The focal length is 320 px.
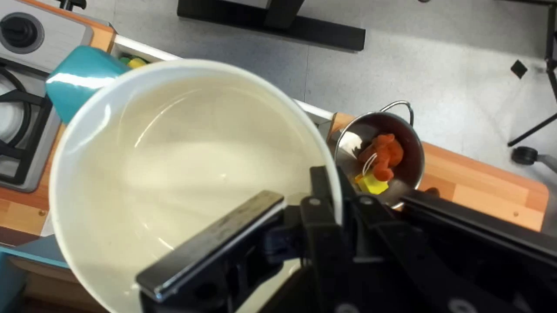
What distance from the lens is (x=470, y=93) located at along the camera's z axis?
3.781 ft

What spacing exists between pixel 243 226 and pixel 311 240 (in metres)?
0.024

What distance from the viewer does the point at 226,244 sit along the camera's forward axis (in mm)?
96

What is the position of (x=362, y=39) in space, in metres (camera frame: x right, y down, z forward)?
(0.269, -0.374, 1.016)

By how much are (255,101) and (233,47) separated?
0.875 meters

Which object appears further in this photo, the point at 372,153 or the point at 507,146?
the point at 507,146

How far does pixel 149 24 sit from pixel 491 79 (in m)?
1.188

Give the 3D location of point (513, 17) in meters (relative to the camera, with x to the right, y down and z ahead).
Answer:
(0.869, -0.517, 1.179)

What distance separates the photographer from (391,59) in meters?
1.075

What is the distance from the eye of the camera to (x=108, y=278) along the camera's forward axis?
6.00 inches

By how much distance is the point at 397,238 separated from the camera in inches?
3.66

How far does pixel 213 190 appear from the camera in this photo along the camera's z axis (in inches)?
7.25

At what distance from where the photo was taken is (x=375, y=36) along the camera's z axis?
106.0 centimetres

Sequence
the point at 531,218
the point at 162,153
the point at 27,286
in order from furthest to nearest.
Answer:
the point at 531,218 → the point at 27,286 → the point at 162,153

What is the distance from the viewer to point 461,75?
1.141 meters

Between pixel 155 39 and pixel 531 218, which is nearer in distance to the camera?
pixel 531 218

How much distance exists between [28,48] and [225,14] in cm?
65.9

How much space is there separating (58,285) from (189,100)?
1.035ft

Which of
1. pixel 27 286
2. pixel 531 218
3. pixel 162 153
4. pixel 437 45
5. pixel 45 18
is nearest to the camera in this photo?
pixel 162 153

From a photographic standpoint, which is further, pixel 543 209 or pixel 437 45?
pixel 437 45

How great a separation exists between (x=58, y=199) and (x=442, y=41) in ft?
4.116

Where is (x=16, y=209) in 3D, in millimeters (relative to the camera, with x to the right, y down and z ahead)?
(-324, 66, 397)

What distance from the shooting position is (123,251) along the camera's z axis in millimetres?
165
